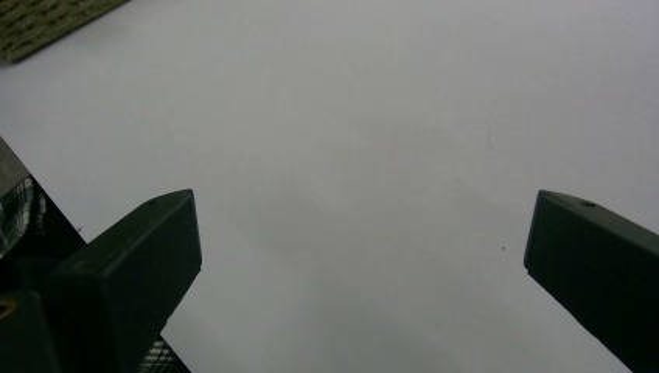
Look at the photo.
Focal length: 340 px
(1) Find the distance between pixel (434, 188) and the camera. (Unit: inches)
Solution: 8.2 inches
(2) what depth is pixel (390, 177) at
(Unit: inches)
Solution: 8.5 inches
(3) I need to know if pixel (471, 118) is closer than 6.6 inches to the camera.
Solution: no
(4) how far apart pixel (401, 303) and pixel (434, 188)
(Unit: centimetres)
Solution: 7.3 centimetres
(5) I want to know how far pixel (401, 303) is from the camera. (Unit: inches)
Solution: 7.0 inches
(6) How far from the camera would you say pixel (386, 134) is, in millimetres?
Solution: 233 millimetres
